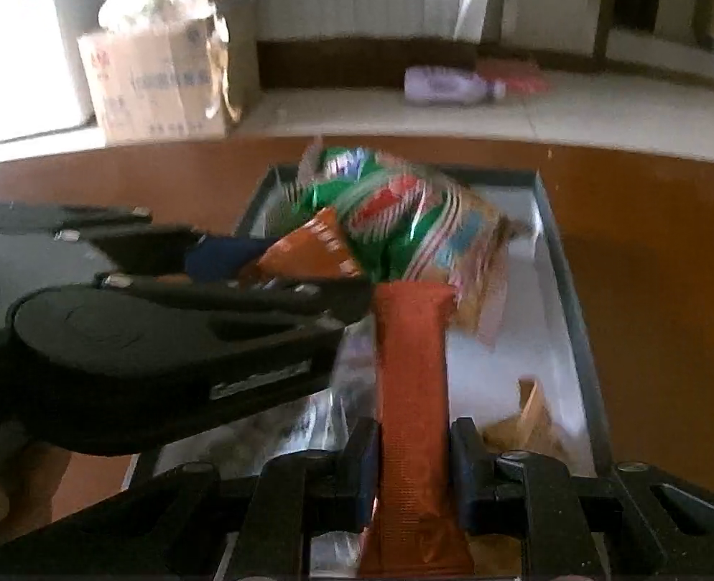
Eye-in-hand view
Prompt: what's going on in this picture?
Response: a black gripper is around a long reddish packet over a tray of wrapped items and packaging, with another black gripper reaching in from the left.

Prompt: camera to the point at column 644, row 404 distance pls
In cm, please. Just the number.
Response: 21.9

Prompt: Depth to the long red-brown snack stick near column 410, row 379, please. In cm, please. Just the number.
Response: 14.1

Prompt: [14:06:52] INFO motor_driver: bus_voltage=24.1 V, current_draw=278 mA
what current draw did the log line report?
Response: 278 mA

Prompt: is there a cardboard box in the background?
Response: yes, there's a cardboard box at the back on the left.

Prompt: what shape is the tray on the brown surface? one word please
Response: rectangular

